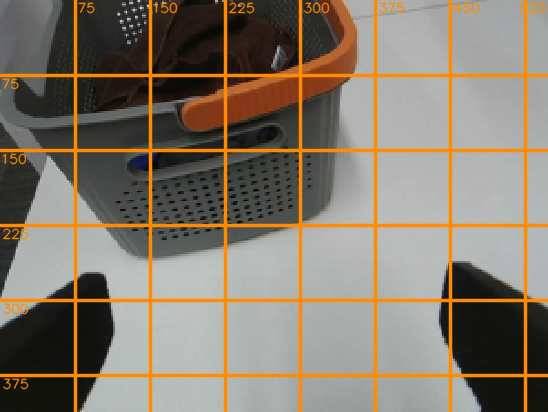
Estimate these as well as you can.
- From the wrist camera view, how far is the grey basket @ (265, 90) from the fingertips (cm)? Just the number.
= 19
